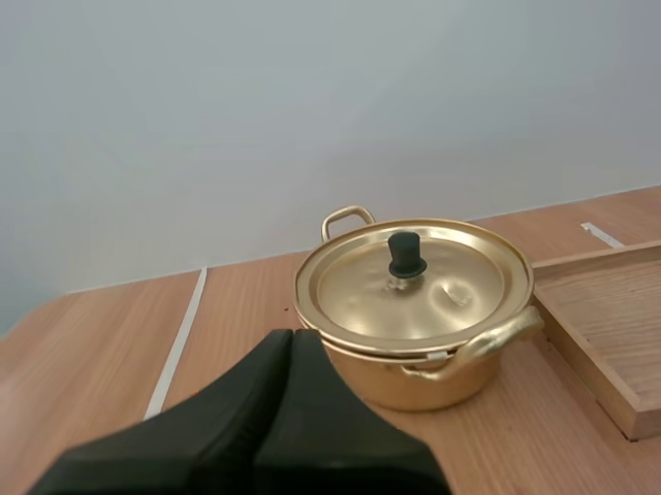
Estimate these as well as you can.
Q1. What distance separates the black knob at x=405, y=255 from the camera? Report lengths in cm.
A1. 27.7 cm

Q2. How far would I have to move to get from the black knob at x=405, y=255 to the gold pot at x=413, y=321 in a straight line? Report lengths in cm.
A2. 4.8 cm

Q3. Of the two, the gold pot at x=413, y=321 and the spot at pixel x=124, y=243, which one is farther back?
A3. The spot at pixel x=124, y=243

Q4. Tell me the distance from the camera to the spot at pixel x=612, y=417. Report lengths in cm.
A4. 24.5 cm

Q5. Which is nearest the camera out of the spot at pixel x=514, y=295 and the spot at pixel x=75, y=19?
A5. The spot at pixel x=514, y=295

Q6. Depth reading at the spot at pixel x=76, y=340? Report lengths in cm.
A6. 41.7 cm

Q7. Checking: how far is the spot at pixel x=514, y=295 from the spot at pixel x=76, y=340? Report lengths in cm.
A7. 42.3 cm

